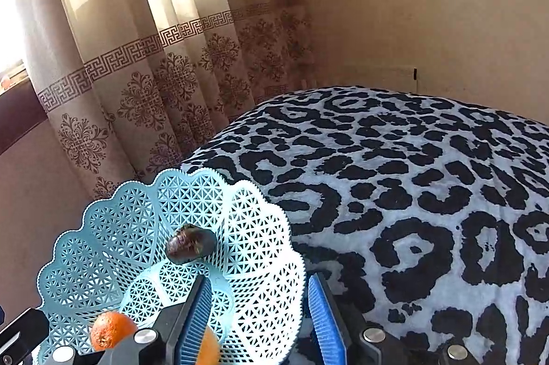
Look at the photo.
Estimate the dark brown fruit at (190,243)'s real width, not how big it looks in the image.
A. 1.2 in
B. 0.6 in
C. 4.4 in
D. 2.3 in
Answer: A
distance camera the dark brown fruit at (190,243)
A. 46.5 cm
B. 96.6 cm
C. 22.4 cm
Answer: C
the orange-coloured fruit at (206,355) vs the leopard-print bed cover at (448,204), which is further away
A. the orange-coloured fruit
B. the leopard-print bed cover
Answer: B
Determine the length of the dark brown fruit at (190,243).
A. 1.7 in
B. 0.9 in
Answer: A
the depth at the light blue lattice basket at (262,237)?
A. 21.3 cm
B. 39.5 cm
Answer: A
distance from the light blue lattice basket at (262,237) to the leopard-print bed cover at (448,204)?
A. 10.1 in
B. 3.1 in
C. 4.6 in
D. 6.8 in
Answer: D
